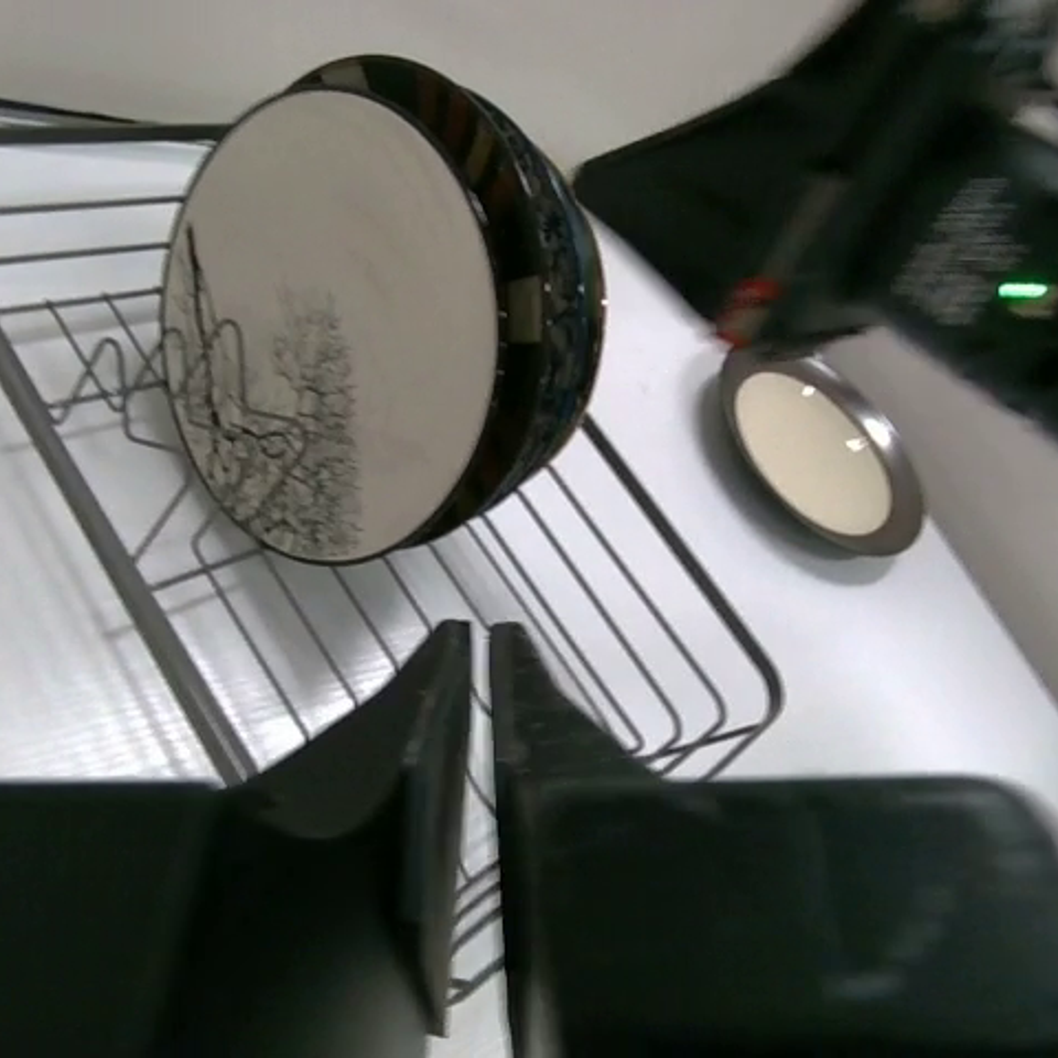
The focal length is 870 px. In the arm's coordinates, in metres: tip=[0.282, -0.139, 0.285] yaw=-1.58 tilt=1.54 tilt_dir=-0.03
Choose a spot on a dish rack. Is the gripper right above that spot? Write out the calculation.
Dish rack: at (23, 137)
Going straight down, the gripper lands at: (189, 949)
Offset right in the image ~ -0.158 m
Offset up in the image ~ 0.295 m
Image right, in the arm's axes = (cos(yaw), sin(yaw)) = (cos(-1.58), sin(-1.58)) = (-0.009, -1.000)
Image up, in the arm's axes = (-sin(yaw), cos(yaw)) = (1.000, -0.009)
Move = offset right * image right + offset up * image up = -0.158 * (-0.009, -1.000) + 0.295 * (1.000, -0.009) = (0.296, 0.155) m
Target = tip + move = (0.282, -0.139) + (0.296, 0.155) = (0.578, 0.016) m
Distance to move = sqrt(0.296**2 + 0.155**2) = 0.334 m
Lined up (within 0.02 m)? 0.334 >= 0.02, so no
